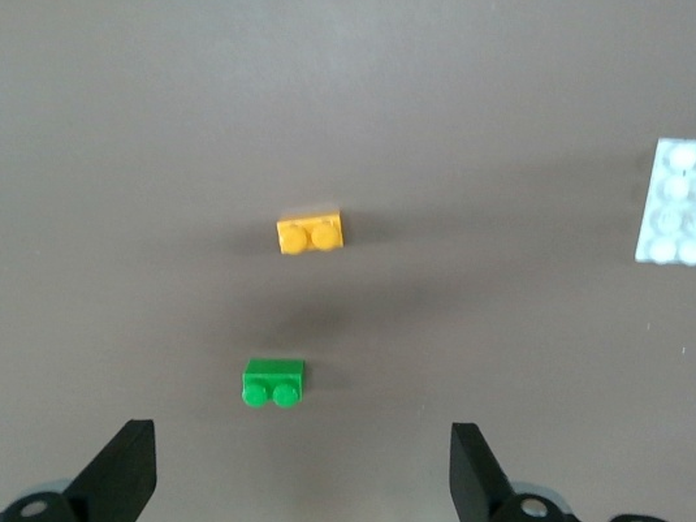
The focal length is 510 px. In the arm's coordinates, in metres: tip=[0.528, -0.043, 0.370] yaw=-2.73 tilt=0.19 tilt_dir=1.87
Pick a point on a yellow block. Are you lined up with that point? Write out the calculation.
Yellow block: pixel (316, 232)
Spot straight below the gripper: (334, 205)
Error right in the image: about -0.015 m
Error up in the image: about -0.017 m
Image right, in the arm's axes = (cos(yaw), sin(yaw)) = (cos(-2.73), sin(-2.73)) = (-0.916, -0.400)
Image up, in the arm's axes = (-sin(yaw), cos(yaw)) = (0.400, -0.916)
Move = error right * image right + error up * image up = -0.015 * (-0.916, -0.400) + (-0.017) * (0.400, -0.916) = (0.007, 0.022) m
New position = tip + move = (0.528, -0.043) + (0.007, 0.022) = (0.535, -0.021) m
Length of the move = sqrt(0.007^2 + 0.022^2) = 0.023 m
Lined up (within 0.02 m)? 0.023 >= 0.02, so no
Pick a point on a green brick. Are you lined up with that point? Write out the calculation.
Green brick: pixel (271, 380)
Spot straight below the gripper: (334, 205)
Error right in the image: about -0.069 m
Error up in the image: about -0.180 m
Image right, in the arm's axes = (cos(yaw), sin(yaw)) = (cos(-2.73), sin(-2.73)) = (-0.916, -0.400)
Image up, in the arm's axes = (-sin(yaw), cos(yaw)) = (0.400, -0.916)
Move = error right * image right + error up * image up = -0.069 * (-0.916, -0.400) + (-0.180) * (0.400, -0.916) = (-0.009, 0.192) m
New position = tip + move = (0.528, -0.043) + (-0.009, 0.192) = (0.519, 0.149) m
Length of the move = sqrt((-0.009)^2 + 0.192^2) = 0.192 m
Lined up (within 0.02 m)? 0.192 >= 0.02, so no
